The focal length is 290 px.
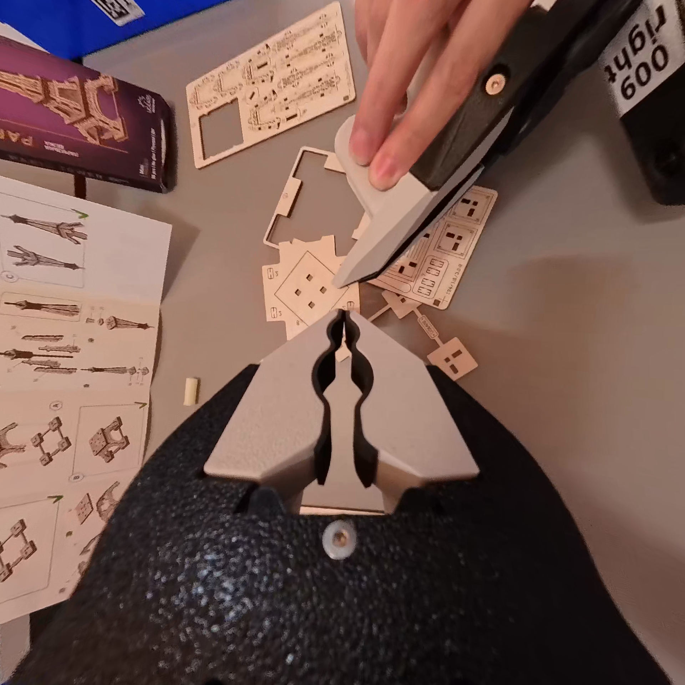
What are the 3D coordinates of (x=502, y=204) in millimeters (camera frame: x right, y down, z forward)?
(112, -96, 201)

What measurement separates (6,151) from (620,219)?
453 mm

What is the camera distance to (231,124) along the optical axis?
0.901 feet

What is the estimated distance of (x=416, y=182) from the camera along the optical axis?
0.119 m

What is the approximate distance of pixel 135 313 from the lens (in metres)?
0.281

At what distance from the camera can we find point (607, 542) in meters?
0.176

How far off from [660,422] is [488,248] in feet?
0.479

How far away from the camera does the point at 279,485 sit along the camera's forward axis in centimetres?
6.6

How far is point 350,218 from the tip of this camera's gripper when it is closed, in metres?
0.120

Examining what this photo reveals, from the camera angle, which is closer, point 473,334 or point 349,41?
point 473,334

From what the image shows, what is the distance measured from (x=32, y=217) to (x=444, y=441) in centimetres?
32.0

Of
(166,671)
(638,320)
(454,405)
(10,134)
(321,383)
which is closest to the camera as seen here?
(166,671)

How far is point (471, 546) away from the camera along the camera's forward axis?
4.9 cm

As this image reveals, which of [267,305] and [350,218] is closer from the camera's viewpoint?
[350,218]

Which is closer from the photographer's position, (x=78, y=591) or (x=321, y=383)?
(x=78, y=591)

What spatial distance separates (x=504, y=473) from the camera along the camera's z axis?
6.5 cm

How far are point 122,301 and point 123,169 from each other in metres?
0.123

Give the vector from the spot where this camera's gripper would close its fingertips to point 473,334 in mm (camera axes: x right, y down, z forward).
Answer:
(93, 9, 51)

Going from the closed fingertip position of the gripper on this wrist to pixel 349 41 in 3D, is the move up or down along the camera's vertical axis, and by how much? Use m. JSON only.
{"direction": "up", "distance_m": 0.238}

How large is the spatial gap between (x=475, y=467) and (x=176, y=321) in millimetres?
301

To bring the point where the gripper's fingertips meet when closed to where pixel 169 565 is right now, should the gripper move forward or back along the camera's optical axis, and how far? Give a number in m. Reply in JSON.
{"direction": "back", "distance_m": 0.106}

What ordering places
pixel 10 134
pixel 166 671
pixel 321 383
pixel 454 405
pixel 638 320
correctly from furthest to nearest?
1. pixel 10 134
2. pixel 638 320
3. pixel 321 383
4. pixel 454 405
5. pixel 166 671

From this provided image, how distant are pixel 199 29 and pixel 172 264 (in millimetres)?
240

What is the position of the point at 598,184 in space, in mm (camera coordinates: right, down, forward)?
(164, -101, 184)

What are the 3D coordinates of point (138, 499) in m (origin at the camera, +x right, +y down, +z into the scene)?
(-0.042, 0.032, 0.059)

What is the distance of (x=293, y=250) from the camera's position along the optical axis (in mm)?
249

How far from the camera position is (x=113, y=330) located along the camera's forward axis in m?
0.270
